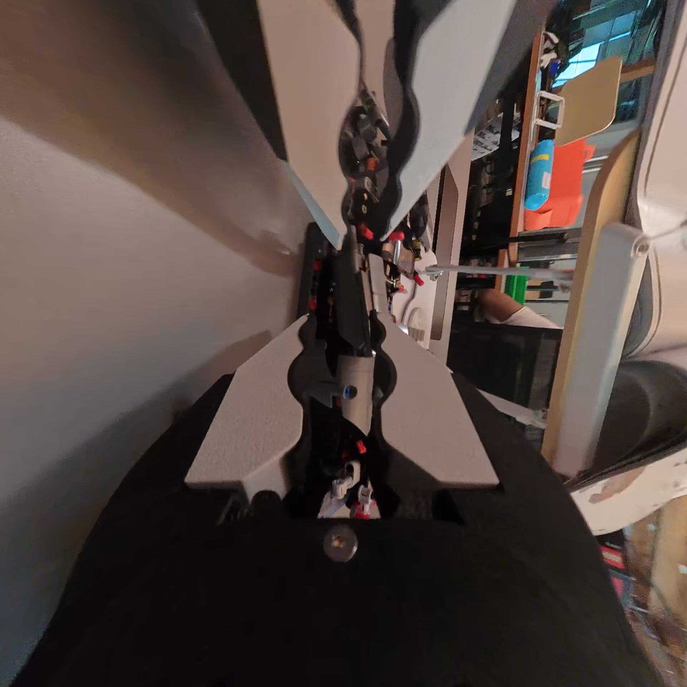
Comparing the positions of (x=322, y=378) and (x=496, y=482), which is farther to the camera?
(x=322, y=378)

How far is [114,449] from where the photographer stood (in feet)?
0.342

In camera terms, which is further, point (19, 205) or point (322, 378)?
point (322, 378)

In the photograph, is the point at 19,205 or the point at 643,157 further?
the point at 643,157

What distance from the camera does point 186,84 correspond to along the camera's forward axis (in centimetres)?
11.2

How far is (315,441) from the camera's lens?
188 millimetres

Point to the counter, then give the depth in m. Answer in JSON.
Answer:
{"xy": [130, 278], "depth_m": 0.103}

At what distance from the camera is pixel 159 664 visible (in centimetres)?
3.8

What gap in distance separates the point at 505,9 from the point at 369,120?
12.0 cm

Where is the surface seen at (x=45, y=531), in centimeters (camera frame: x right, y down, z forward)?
(-9.4, 5.9, 9.1)

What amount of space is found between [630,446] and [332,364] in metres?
0.245

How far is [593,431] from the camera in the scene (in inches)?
9.18

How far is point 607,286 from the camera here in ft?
0.664

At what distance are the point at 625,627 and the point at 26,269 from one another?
0.152 meters

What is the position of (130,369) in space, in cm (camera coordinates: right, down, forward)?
(-7.8, 1.0, 10.6)

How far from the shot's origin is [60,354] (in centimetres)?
9.0

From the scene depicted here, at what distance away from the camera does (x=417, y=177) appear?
0.394 feet

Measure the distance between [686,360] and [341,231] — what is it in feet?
0.838
